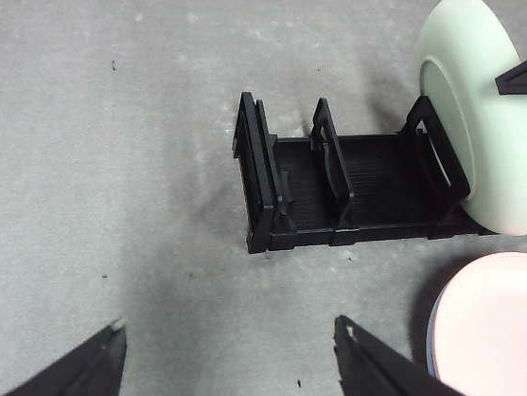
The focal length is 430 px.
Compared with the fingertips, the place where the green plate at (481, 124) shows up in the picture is higher.
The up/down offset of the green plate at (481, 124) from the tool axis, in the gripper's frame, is 3.4 cm up.
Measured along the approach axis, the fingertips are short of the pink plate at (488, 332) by 20.7 cm.
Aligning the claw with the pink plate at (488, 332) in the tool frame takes 21.7 cm right and 14.0 cm down.
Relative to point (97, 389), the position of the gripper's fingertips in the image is higher.
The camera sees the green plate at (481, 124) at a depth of 29.5 cm.
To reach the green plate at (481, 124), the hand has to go right.
